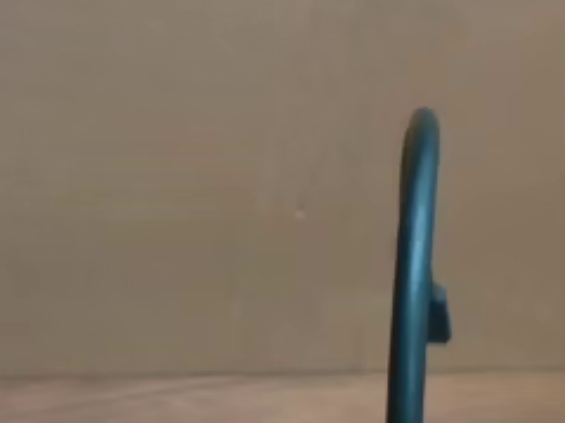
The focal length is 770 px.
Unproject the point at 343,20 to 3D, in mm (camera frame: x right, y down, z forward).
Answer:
(49, -147, 598)

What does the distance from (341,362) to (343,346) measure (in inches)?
1.06

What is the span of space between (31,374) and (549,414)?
22.03 inches

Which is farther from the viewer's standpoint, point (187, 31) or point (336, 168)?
point (336, 168)

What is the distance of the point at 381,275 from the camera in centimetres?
77.2

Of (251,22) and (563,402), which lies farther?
(563,402)

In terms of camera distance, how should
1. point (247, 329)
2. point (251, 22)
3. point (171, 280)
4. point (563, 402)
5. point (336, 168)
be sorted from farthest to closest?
point (563, 402), point (247, 329), point (171, 280), point (336, 168), point (251, 22)

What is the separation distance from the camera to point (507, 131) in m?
0.68

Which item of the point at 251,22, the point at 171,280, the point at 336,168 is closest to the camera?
the point at 251,22

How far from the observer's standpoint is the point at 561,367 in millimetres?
907

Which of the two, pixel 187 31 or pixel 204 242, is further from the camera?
pixel 204 242

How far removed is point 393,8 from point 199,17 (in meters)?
0.15

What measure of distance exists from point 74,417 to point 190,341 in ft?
0.42

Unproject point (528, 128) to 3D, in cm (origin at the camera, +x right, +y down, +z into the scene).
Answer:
(22.3, -7.6, 67.7)

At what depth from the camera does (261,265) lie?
0.75 meters

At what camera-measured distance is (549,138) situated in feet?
2.25

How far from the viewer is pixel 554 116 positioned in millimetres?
670

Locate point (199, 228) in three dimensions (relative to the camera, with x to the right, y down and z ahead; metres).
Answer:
(-0.071, 0.015, 0.711)

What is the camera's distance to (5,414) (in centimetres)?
76.9

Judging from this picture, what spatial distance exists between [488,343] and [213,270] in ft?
1.10

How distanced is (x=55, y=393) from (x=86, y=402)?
32mm

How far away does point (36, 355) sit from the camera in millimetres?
787

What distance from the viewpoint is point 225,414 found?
31.37 inches
